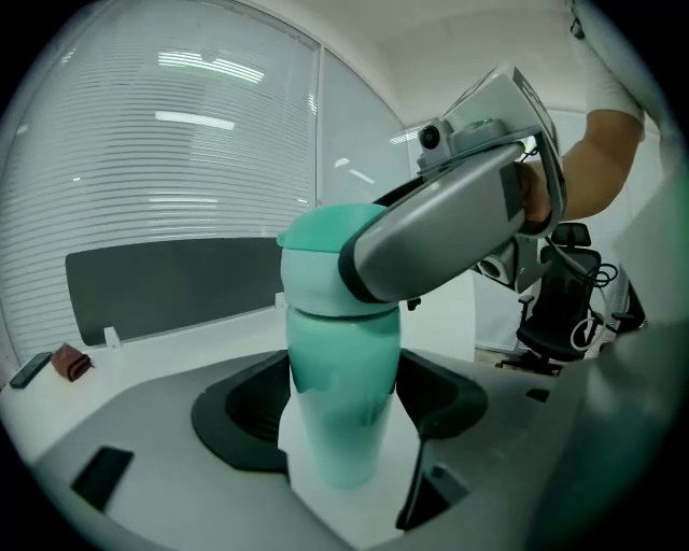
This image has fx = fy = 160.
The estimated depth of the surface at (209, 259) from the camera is 15.1 inches.
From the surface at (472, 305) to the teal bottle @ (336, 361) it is 26.5 inches.
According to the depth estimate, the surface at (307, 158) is 24.6 inches from the camera.
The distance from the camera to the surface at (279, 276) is 22.1 inches.
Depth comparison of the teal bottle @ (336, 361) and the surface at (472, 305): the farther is the surface at (472, 305).
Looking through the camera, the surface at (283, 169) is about 21.8 inches away.
